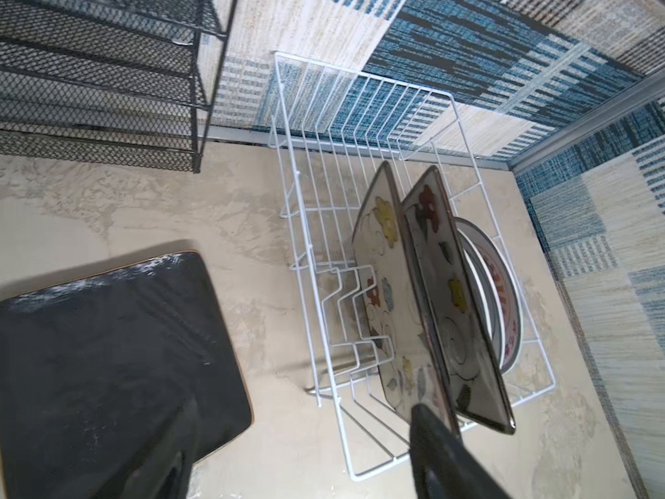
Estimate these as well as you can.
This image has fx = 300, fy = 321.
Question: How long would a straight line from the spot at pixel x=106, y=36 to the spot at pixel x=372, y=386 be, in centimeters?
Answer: Approximately 49.0 cm.

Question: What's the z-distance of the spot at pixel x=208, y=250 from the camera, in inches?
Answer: I'd say 14.7 in.

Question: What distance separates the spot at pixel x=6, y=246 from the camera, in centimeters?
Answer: Depth: 27.4 cm.

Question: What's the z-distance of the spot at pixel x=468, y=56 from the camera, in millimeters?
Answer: 463 mm from the camera.

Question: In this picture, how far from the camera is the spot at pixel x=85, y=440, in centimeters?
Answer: The spot at pixel x=85, y=440 sits about 25.3 cm away.

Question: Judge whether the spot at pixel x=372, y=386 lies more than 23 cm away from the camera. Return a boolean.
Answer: true

